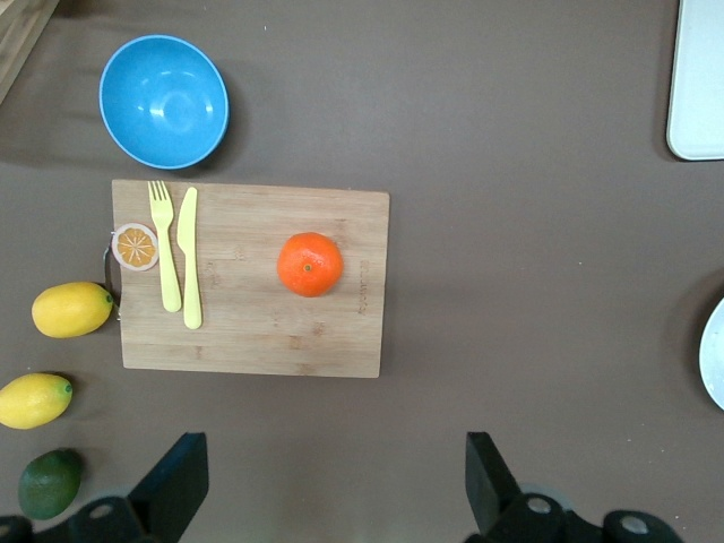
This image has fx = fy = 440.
move needed by the fingertips to reach the orange at (310, 265), gripper frame
Give it in m. left 0.051 meters, then up 0.046 meters, then forward 0.323 meters
Give the horizontal offset in the image from the fingertips to the cutting board at (260, 328). Give it in m. left 0.123 meters
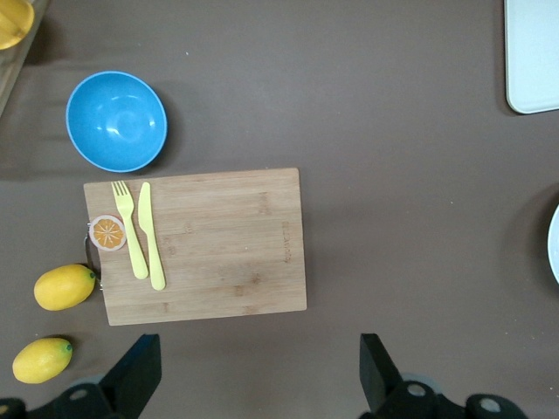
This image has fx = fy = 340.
move needed by the fingertips to reach the cutting board at (230, 227), gripper frame
Give it in m. left 0.073 meters, then up 0.007 meters, then forward 0.373 meters
Give the horizontal offset in the image from the fingertips to the orange at (107, 235). Give it in m. left 0.262 meters
